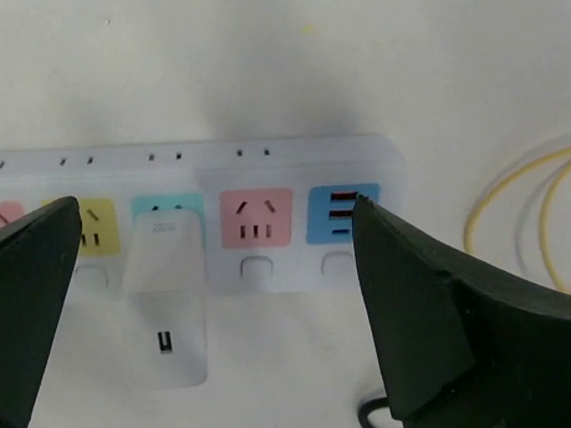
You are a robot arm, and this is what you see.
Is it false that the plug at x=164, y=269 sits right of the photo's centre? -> Yes.
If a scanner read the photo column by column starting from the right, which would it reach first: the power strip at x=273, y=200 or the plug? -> The power strip.
